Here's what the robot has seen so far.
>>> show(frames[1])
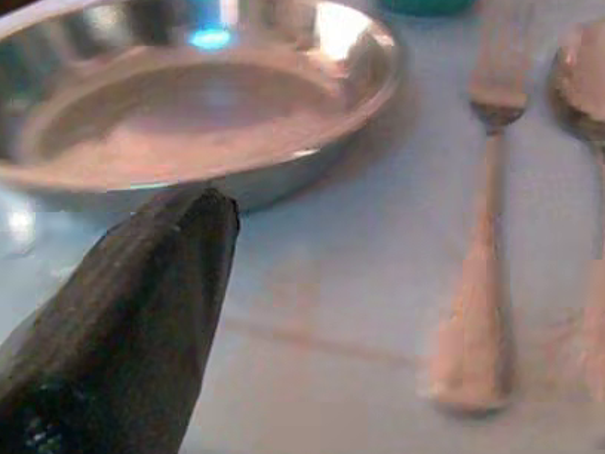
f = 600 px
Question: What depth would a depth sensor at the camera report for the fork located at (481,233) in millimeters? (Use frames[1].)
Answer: 170

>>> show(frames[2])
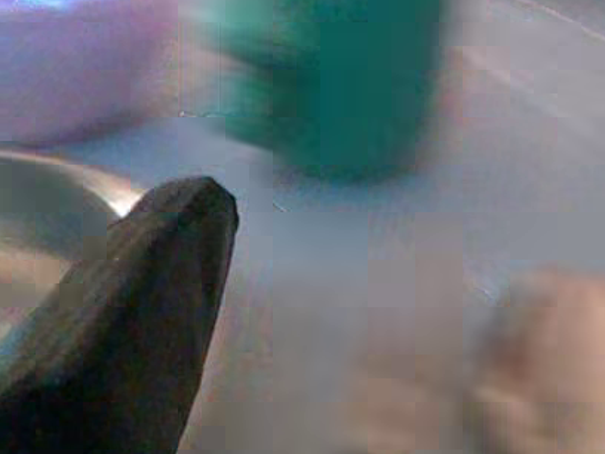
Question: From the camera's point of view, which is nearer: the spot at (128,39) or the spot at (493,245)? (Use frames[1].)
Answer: spot at (493,245)

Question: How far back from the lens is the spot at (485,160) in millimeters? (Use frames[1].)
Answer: 198

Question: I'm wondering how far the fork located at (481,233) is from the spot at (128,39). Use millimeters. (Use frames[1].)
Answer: 179

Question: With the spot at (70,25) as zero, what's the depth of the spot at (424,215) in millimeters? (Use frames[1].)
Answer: -76

